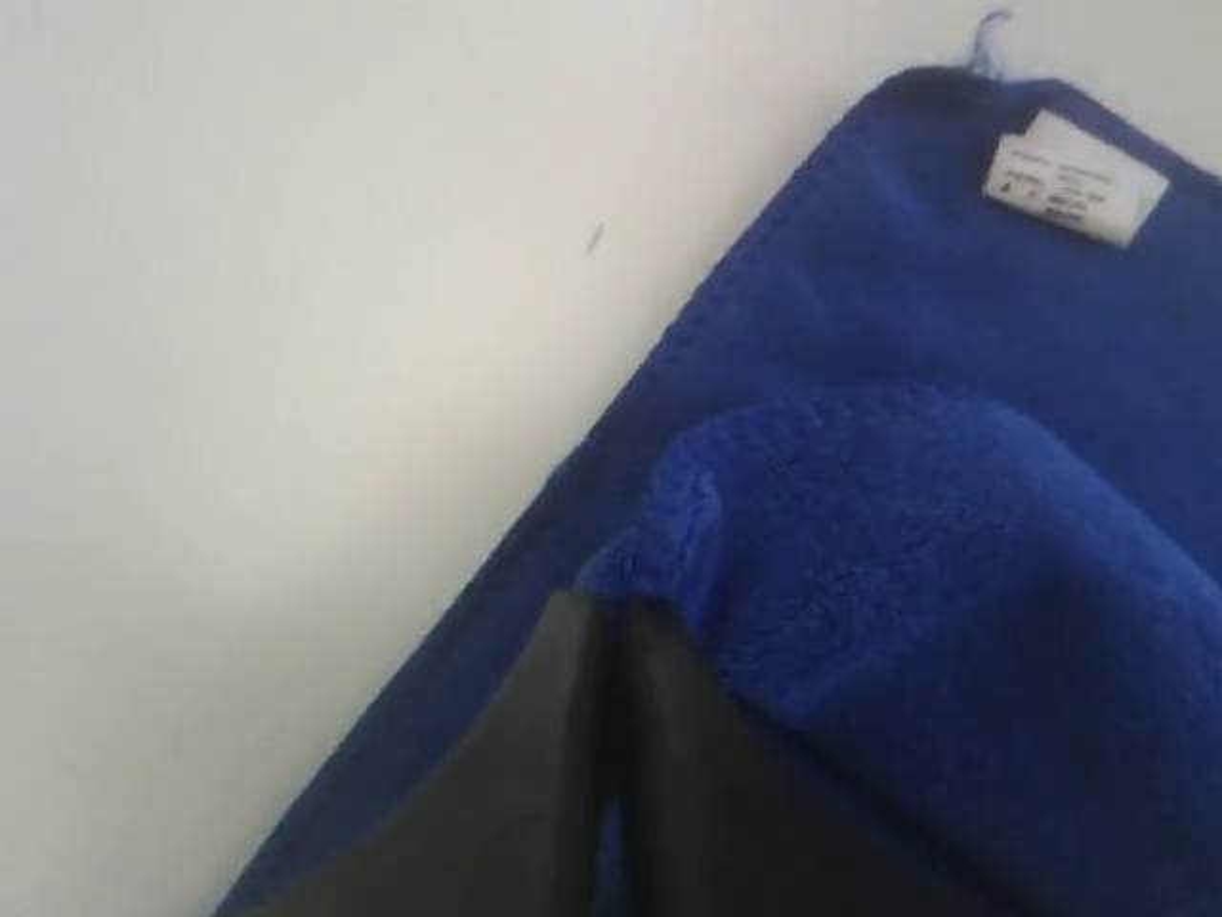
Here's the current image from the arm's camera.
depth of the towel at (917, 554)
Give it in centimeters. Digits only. 15.9
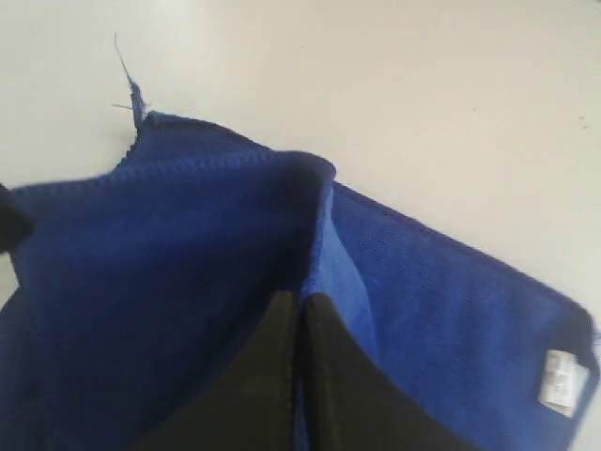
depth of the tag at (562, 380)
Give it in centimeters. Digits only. 22.9
